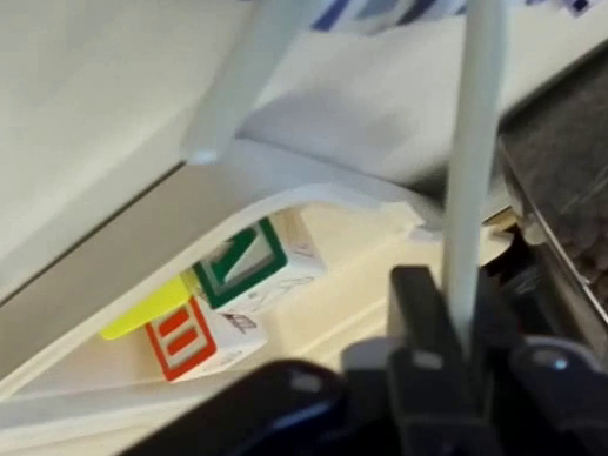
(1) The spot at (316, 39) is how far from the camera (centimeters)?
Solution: ~22 centimeters.
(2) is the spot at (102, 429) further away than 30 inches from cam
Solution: No.
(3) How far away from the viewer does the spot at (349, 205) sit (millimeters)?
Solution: ~237 millimeters.
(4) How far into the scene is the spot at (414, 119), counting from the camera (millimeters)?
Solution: ~298 millimeters.
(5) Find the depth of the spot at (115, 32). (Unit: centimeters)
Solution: ~18 centimeters.
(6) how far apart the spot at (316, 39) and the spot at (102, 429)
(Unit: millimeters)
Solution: ~180 millimeters.
